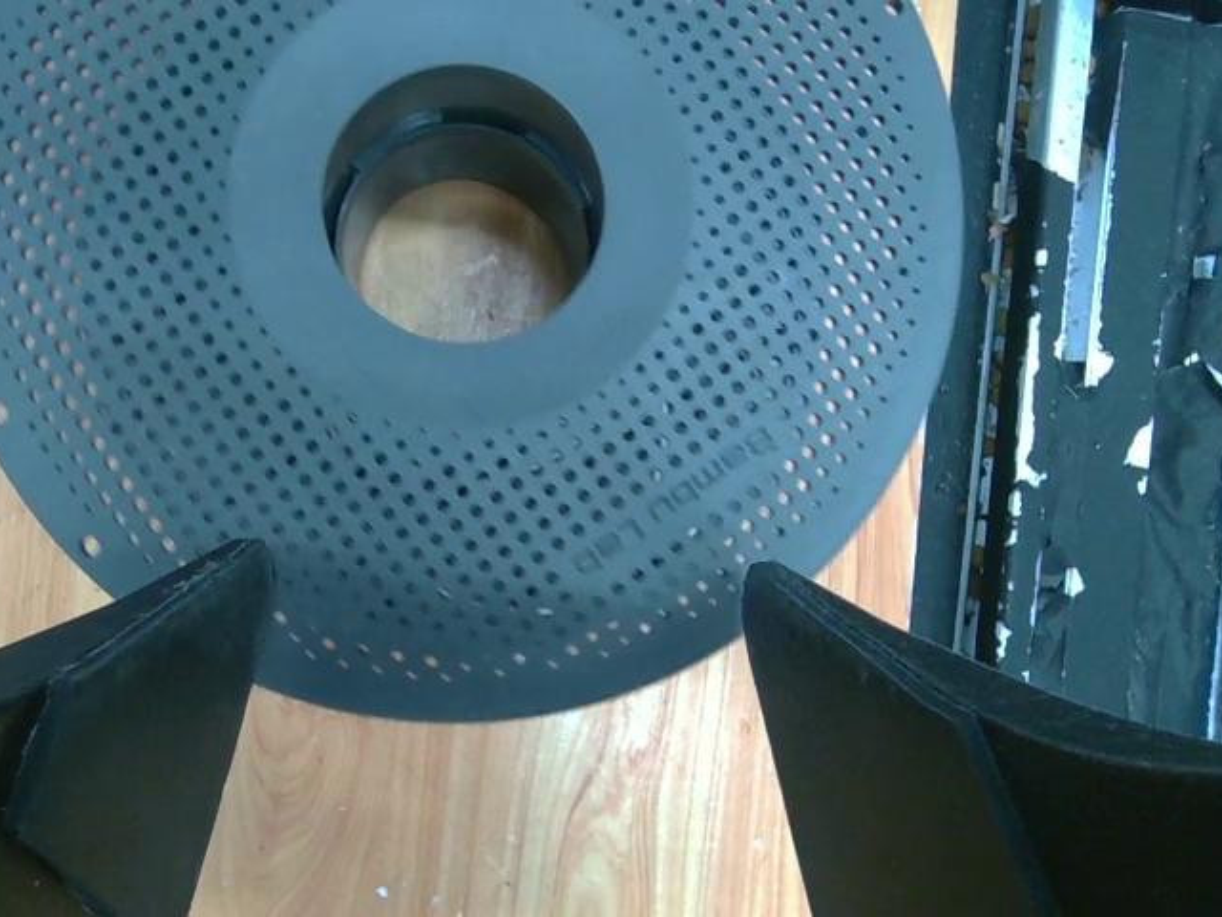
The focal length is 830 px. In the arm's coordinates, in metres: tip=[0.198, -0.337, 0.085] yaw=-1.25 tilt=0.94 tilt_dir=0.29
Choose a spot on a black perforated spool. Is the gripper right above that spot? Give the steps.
Black perforated spool: at (520, 495)
Where the gripper would land: (504, 567)
Offset right in the picture: about 0.002 m
Offset up in the picture: about 0.013 m
Picture right, in the arm's axes = (cos(yaw), sin(yaw)) = (cos(-1.25), sin(-1.25)) = (0.315, -0.949)
Picture up, in the arm's axes = (-sin(yaw), cos(yaw)) = (0.949, 0.315)
Move = offset right * picture right + offset up * picture up = 0.002 * (0.315, -0.949) + 0.013 * (0.949, 0.315) = (0.013, 0.002) m
Goal = tip + move = (0.198, -0.337) + (0.013, 0.002) = (0.211, -0.335) m
Distance to move = sqrt(0.013^2 + 0.002^2) = 0.013 m
Lined up (within 0.02 m)? 0.013 < 0.02, so yes
